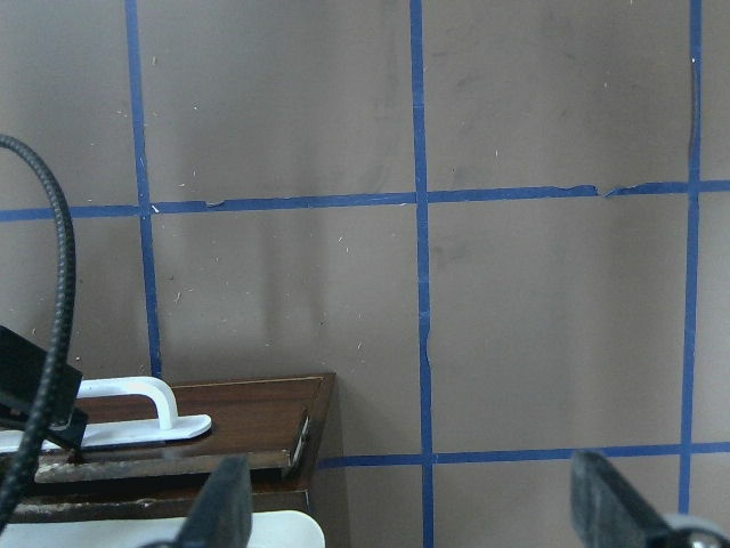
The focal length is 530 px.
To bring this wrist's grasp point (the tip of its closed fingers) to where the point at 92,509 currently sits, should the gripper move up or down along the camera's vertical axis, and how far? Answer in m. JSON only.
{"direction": "down", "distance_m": 0.062}

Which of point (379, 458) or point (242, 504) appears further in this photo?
point (379, 458)

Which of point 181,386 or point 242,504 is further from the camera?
point 181,386

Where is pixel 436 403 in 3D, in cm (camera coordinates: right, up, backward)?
(6.4, -11.6, -48.2)

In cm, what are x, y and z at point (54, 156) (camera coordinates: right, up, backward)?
(-27.2, 10.4, -46.0)

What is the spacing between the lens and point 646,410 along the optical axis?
48.2cm

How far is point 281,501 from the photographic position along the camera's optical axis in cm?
27.2

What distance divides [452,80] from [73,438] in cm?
38.4

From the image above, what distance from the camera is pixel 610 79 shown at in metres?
0.452

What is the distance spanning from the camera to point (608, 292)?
0.471 m

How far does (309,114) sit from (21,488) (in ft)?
1.121

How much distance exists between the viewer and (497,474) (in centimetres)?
48.9

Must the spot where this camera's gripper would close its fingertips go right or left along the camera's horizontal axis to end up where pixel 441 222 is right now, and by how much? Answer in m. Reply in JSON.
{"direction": "right", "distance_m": 0.054}

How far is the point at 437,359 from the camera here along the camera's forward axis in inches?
18.82

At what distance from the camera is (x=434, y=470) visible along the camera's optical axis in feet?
1.603

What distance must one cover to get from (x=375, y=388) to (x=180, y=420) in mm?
188

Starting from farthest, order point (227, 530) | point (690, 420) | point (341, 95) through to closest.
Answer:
1. point (690, 420)
2. point (341, 95)
3. point (227, 530)

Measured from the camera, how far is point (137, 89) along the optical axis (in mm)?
454

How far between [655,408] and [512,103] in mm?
303

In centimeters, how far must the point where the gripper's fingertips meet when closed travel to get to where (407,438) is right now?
33.9

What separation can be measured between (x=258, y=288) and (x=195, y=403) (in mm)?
112

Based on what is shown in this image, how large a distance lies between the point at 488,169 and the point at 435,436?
0.245m

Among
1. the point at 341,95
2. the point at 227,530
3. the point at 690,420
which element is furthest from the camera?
the point at 690,420

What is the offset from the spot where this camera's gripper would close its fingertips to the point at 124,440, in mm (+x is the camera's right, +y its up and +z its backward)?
(-157, -40, -156)

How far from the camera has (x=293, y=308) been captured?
473 millimetres

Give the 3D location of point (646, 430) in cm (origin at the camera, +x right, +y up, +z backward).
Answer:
(25.6, -14.2, -48.4)
